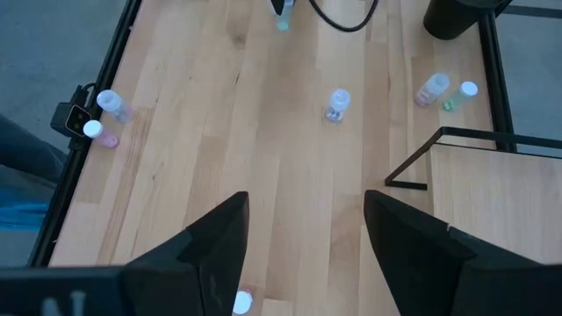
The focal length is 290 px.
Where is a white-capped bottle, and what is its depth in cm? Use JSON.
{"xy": [110, 101], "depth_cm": 45.2}
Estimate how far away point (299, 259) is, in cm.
43.7
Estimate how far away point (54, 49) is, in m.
1.52
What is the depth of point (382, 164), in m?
0.49
